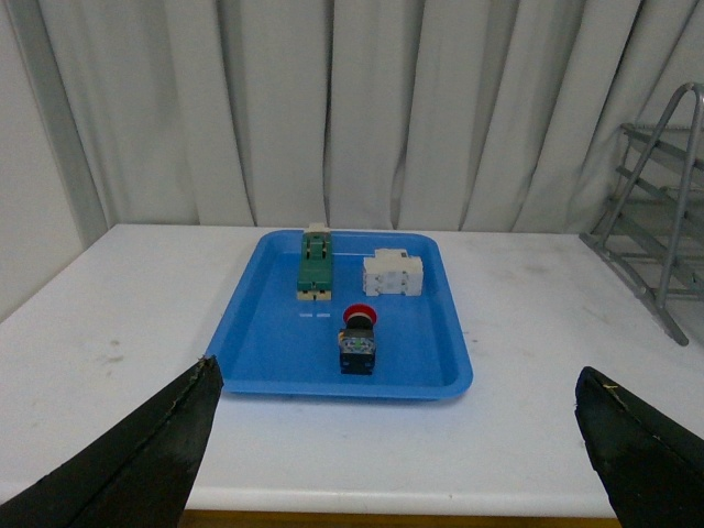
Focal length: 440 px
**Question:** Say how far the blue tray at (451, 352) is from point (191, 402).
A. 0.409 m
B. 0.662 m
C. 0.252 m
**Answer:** A.

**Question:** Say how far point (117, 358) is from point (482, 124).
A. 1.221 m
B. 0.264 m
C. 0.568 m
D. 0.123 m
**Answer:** C.

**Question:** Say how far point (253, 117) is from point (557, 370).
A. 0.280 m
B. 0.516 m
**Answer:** B.

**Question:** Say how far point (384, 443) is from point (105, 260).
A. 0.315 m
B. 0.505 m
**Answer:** B.

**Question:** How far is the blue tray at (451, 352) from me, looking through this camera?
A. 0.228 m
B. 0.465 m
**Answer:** B.

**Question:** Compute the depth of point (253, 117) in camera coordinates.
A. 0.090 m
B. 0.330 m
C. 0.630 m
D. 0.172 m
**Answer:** C.

